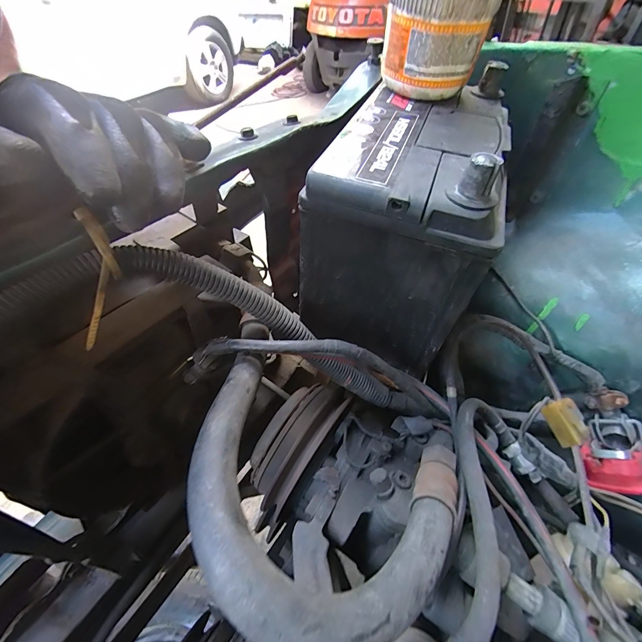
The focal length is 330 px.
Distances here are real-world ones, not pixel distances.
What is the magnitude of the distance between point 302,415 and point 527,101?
372 mm

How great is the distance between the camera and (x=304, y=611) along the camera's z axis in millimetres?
124

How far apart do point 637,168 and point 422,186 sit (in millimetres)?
275

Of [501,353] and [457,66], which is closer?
[457,66]

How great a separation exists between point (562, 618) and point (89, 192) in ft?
1.101

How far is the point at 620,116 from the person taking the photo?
0.303m

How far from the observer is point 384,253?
0.214 metres

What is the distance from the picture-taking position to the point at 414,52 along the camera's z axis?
0.252 meters

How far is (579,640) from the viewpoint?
0.191 m

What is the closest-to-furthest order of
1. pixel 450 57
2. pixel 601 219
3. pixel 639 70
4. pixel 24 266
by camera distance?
pixel 24 266
pixel 450 57
pixel 639 70
pixel 601 219

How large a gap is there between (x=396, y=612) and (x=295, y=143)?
1.041 ft

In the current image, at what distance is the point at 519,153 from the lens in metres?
0.359

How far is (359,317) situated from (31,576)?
874 millimetres

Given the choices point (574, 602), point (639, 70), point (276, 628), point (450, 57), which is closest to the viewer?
point (276, 628)

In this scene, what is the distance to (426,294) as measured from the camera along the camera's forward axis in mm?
228

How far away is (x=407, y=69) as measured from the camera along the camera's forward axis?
26.1cm

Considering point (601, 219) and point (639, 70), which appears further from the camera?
point (601, 219)

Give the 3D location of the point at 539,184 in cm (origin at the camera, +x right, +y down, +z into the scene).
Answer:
(24.1, -15.1, 36.4)

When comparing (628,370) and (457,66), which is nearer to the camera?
(457,66)

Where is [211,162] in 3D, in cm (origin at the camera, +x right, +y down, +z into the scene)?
(-7.8, -11.3, 23.7)

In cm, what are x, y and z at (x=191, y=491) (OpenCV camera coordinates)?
(-5.8, 7.6, 14.7)

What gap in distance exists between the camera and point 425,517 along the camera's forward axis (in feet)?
0.611

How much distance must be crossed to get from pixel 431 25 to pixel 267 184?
0.161 meters
